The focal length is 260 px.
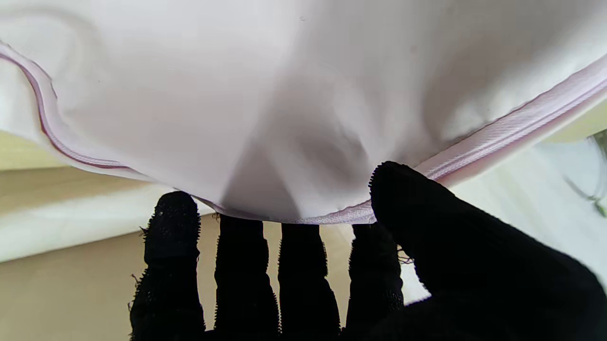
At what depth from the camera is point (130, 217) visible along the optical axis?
282mm

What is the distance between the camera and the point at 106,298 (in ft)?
0.839

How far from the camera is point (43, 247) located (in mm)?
253

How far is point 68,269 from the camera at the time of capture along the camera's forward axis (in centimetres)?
26.1

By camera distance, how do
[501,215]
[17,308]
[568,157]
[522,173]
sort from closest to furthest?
[17,308]
[501,215]
[522,173]
[568,157]

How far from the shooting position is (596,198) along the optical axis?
603 millimetres

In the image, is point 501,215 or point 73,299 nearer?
point 73,299

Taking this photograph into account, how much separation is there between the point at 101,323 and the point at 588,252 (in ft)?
2.463

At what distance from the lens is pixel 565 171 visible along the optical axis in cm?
60.2

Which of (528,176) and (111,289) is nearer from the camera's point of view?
(111,289)

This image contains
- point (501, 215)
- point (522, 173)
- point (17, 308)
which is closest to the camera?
point (17, 308)

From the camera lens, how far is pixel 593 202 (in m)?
0.592

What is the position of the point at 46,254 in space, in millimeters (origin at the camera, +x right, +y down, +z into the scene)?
(-261, 87, 264)

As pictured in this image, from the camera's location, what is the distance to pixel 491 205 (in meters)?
0.444

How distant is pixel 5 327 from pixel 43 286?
38 millimetres

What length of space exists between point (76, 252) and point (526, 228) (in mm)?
648

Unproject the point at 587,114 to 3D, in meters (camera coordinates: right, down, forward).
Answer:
(0.559, -0.107, 0.490)

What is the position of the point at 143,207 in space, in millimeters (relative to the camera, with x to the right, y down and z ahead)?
(-171, 41, 284)

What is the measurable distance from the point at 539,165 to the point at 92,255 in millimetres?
817

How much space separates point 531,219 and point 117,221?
2.082 ft

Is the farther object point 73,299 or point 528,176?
point 528,176

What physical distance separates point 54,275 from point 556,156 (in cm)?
93.4

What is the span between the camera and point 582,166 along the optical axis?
2.046 ft
